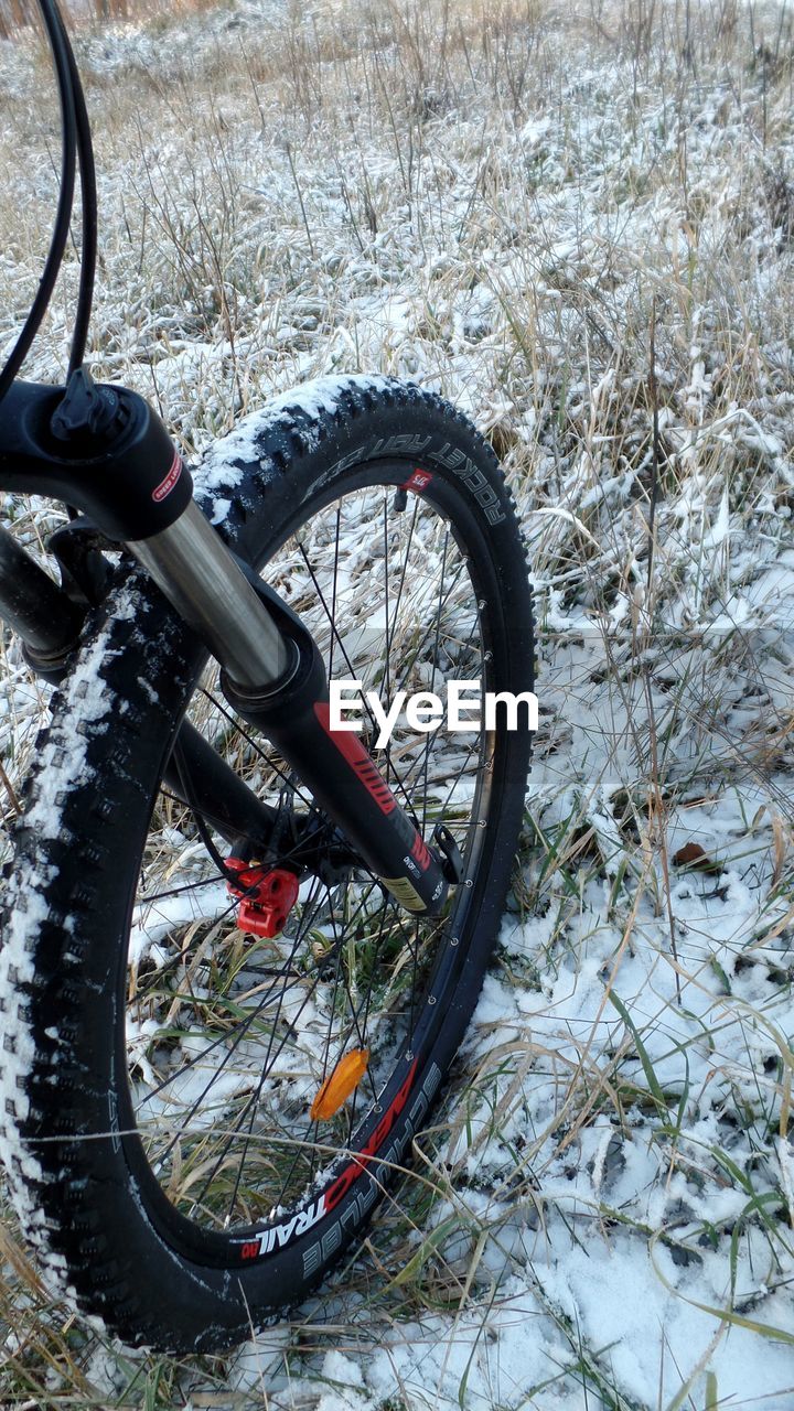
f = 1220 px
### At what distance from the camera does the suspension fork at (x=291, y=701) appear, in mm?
roughly 936mm

